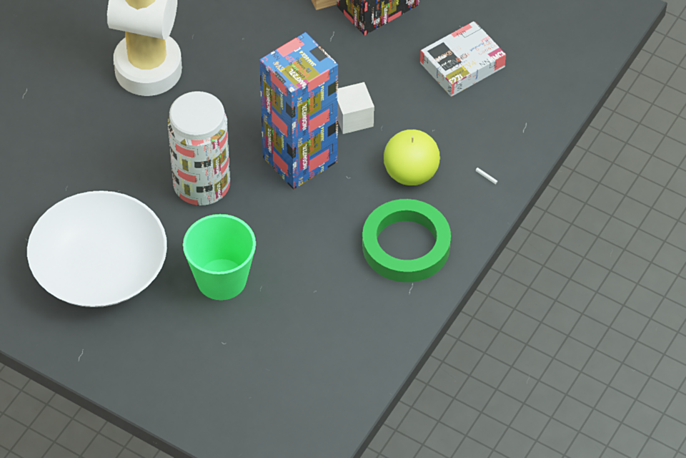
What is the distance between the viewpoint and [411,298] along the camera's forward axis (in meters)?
2.946

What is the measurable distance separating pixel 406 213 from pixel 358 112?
0.158 m

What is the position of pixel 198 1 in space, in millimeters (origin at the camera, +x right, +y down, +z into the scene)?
(-195, -307, 3218)

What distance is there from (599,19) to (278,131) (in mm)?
509

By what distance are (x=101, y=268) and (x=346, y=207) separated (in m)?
0.320

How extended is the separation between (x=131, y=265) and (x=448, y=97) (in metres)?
0.484

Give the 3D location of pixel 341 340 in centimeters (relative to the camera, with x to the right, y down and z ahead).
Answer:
(-0.2, 13.6, 291.1)

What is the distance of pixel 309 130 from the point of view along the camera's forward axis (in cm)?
296.3

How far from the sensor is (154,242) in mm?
2963

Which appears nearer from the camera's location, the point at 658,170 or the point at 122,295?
the point at 122,295

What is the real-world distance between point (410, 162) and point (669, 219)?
114.7cm

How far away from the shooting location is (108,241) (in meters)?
2.987

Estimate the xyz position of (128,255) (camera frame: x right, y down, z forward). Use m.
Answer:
(-0.267, 0.033, 2.975)

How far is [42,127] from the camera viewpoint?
121.83 inches

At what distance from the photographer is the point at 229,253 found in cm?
296.4

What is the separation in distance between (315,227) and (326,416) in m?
0.275

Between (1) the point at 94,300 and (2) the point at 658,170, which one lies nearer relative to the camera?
(1) the point at 94,300

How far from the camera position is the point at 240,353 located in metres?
2.899

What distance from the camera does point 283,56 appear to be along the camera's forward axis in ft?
9.536

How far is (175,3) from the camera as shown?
3.057 metres
